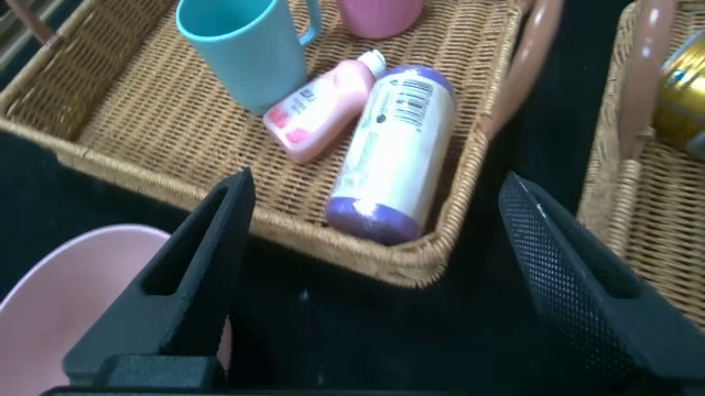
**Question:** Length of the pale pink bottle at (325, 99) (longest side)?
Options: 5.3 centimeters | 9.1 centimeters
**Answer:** 9.1 centimeters

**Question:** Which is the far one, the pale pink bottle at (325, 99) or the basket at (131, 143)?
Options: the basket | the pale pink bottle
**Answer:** the basket

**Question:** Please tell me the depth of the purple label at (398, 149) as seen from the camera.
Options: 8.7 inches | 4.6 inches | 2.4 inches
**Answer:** 8.7 inches

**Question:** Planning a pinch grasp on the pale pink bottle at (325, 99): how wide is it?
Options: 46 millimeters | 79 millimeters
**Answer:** 46 millimeters

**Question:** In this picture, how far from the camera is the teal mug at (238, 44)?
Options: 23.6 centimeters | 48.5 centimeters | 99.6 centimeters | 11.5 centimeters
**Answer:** 23.6 centimeters

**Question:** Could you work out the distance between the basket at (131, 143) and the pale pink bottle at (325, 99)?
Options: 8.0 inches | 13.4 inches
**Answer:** 8.0 inches

